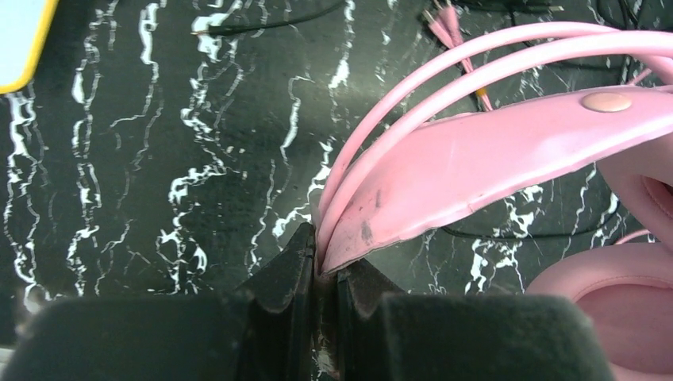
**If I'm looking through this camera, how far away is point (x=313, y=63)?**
Approximately 0.320 m.

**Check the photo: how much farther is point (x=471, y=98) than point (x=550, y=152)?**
It's 0.243 m farther away.

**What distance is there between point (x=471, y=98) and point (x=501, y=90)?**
They're about 0.031 m apart.

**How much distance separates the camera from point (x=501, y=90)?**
Looks like 0.336 m.

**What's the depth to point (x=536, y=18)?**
About 0.322 m.

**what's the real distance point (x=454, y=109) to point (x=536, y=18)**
Approximately 0.112 m.

